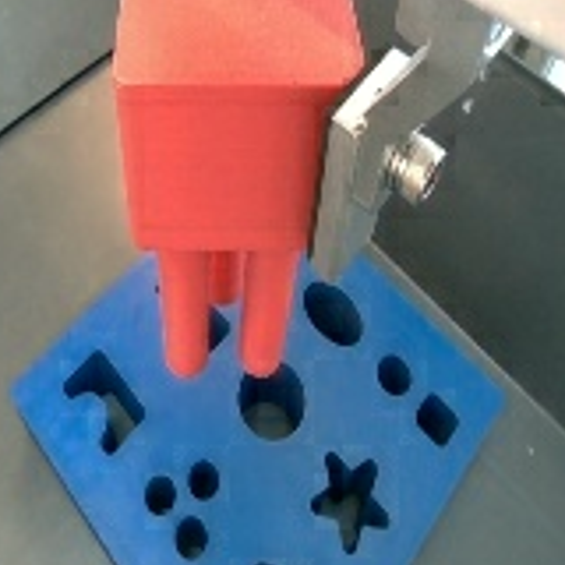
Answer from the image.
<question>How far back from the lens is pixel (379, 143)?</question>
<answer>About 10.9 centimeters</answer>
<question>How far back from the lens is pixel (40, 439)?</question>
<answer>About 32.4 centimeters</answer>
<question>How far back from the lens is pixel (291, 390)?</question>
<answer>About 38.0 centimeters</answer>
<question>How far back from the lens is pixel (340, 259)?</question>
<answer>About 12.7 centimeters</answer>
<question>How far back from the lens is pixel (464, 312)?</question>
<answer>About 44.0 centimeters</answer>
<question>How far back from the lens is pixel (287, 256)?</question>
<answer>About 15.1 centimeters</answer>
